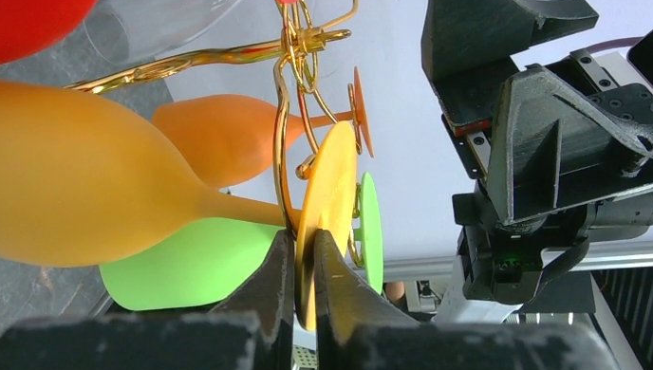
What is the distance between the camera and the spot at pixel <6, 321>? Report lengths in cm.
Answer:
35
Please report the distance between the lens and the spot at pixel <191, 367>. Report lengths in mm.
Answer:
31
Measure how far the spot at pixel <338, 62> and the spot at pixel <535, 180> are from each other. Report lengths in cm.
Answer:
48
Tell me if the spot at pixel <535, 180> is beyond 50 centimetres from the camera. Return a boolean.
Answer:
False
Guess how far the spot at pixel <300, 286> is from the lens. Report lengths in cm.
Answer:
12
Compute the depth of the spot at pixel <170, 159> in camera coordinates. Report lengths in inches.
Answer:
6
